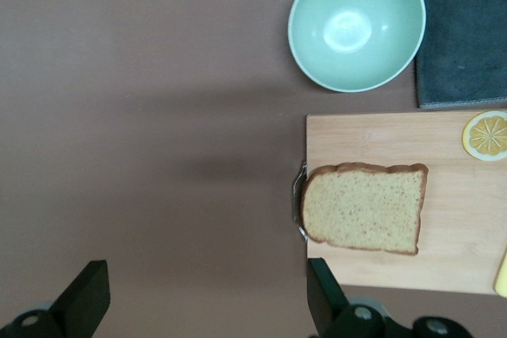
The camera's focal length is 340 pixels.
- What forward advance puts the fingertips level with the pale mint-green bowl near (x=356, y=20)?
- 23.3 cm.
- What forward advance puts the fingertips level with the dark grey cloth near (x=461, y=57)?
- 22.4 cm.
- What forward advance puts the fingertips level with the wooden cutting board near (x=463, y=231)?
- 23.9 cm.
- What forward advance puts the fingertips level with the round yellow lemon slice?
- 21.8 cm.
- Move the jaws to point at the dark grey cloth: how far each way?
- 27.1 cm to the right; 12.8 cm up.
- Where does the round yellow lemon slice sit laterally compared with the fingertips?
- 30.1 cm to the right.
- Where does the pale mint-green bowl sit laterally compared with the fingertips?
- 15.5 cm to the right.
- Am I to the right of the wooden cutting board, meaning I should slide left? Answer yes or no.
- No.
